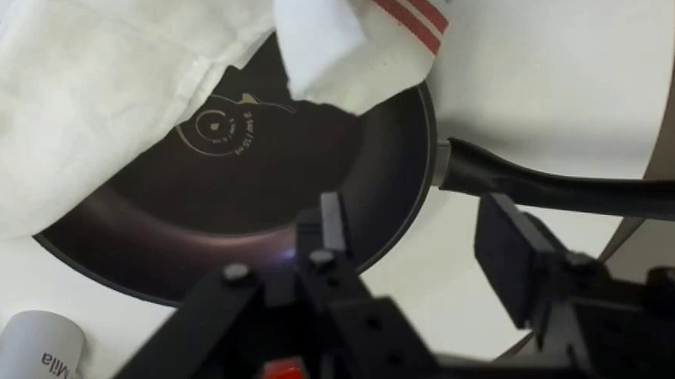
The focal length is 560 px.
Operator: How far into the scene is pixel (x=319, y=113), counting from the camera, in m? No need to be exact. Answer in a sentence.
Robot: From the viewpoint of this photo, pixel (x=319, y=113) is 0.42 m away.
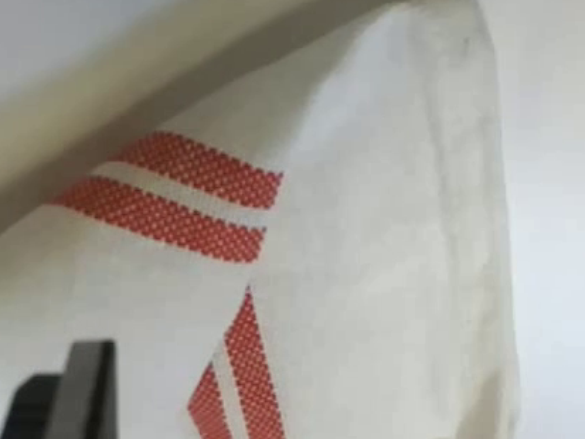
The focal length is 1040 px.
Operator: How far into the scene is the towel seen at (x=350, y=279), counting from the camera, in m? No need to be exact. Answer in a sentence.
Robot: From the viewpoint of this photo, the towel seen at (x=350, y=279) is 0.28 m away.
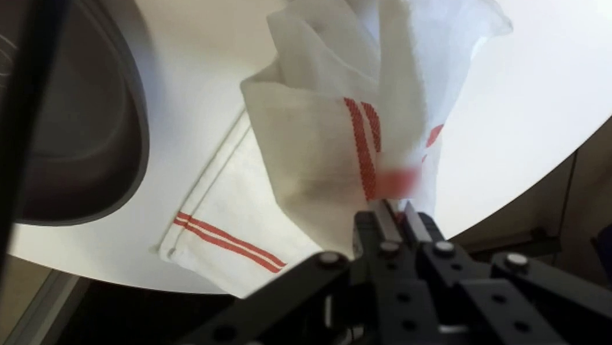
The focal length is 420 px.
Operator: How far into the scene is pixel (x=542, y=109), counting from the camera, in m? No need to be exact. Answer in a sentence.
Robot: From the viewpoint of this photo, pixel (x=542, y=109) is 0.35 m away.
